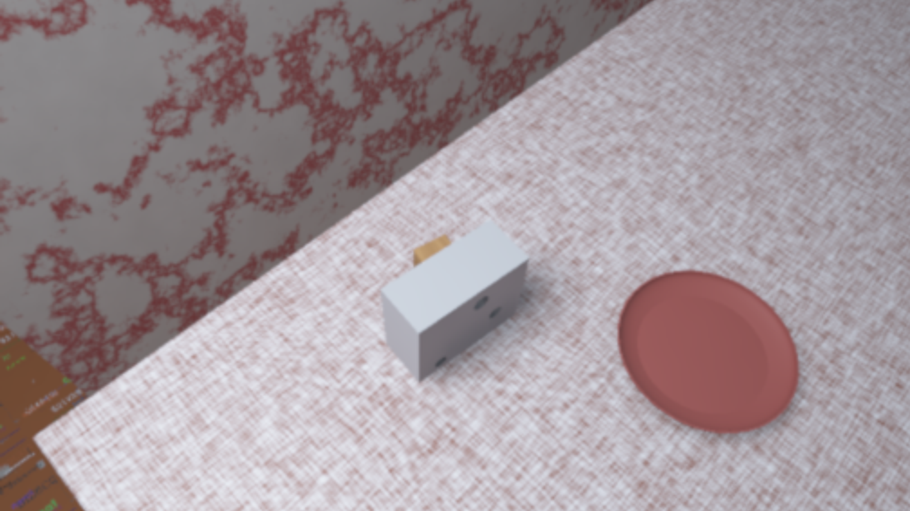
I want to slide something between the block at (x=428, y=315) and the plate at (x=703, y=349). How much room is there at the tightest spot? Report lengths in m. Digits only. 0.08
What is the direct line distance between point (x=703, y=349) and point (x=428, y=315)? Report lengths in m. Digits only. 0.24
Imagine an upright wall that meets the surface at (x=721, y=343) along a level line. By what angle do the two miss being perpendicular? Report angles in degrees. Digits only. 0
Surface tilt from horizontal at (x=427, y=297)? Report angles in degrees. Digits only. 0
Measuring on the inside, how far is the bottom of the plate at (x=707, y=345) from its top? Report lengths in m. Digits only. 0.01
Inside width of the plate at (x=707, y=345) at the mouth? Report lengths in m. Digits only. 0.15
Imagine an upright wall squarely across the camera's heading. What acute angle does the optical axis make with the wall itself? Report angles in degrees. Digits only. 35
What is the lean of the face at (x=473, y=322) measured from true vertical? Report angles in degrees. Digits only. 0
